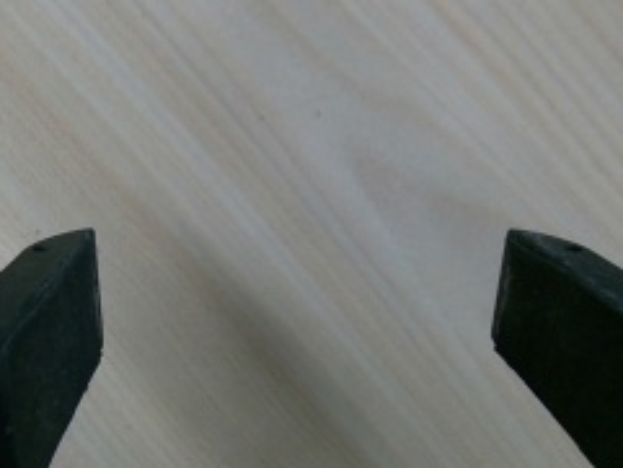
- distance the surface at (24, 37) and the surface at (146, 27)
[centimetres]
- Somewhere around 3.2 cm.
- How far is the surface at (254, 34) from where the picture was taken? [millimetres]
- Its depth is about 155 mm.
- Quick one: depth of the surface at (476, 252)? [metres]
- 0.167 m, roughly.
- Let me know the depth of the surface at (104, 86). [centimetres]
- Maybe 14.3 cm.
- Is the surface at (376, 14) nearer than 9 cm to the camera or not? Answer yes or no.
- no
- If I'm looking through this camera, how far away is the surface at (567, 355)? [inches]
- Its depth is about 3.5 in.
